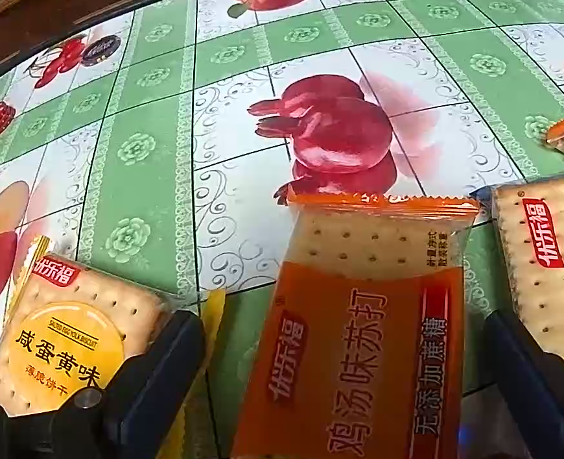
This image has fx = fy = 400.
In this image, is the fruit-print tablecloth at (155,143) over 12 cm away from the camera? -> Yep.
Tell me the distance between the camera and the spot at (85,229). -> It's about 17.8 cm away.
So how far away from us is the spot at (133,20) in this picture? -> Roughly 30.6 cm.
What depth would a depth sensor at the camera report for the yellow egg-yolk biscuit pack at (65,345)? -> 12.3 cm or so.
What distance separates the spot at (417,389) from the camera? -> 9.4 cm.
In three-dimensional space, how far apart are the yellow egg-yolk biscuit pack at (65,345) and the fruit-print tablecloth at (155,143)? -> Roughly 11.7 cm.
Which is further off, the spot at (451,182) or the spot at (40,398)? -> Looks like the spot at (451,182).
